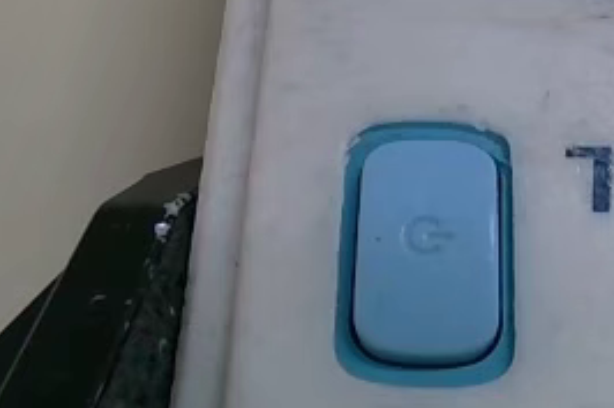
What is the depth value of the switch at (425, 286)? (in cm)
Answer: 7
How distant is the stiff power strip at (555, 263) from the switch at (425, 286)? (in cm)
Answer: 1
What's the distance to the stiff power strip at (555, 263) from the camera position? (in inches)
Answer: 3
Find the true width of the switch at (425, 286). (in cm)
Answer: 1
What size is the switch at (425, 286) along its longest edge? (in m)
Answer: 0.02
